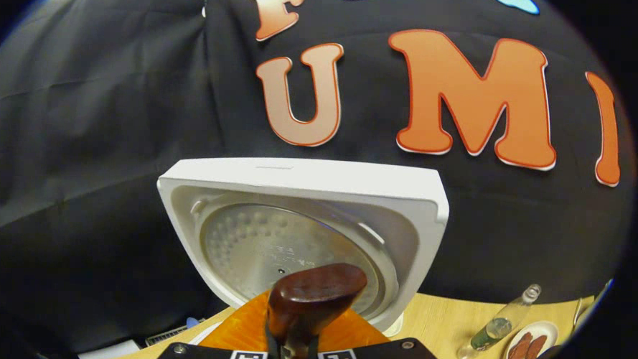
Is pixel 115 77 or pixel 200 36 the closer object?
pixel 115 77

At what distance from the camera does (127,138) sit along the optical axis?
557 mm

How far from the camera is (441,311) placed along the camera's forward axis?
0.40 metres

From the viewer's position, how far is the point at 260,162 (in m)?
0.16

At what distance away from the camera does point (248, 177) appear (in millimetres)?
136

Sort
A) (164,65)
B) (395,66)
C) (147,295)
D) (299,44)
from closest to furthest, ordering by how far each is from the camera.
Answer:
(395,66) → (299,44) → (164,65) → (147,295)

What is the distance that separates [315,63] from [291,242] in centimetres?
53.9

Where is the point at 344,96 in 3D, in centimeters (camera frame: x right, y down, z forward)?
(6.5, -22.7, 52.4)

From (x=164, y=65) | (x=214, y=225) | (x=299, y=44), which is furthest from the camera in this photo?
(x=164, y=65)

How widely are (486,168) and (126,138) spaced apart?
3.312 ft

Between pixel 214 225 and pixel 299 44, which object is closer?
pixel 214 225

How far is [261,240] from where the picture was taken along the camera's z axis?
0.534ft

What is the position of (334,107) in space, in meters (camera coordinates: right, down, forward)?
(0.043, -0.202, 0.545)

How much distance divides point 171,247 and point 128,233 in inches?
9.02

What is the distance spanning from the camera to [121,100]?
0.50 meters

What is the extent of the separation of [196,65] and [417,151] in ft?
2.75

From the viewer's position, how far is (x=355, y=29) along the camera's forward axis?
44.7 centimetres

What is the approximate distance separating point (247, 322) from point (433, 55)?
0.55 meters

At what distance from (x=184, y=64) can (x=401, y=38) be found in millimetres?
758

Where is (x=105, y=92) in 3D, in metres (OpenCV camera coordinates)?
(-0.659, -0.332, 0.436)

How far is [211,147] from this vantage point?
82.0cm

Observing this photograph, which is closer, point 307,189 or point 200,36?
point 307,189

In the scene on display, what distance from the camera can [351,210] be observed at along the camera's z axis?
12.7 centimetres
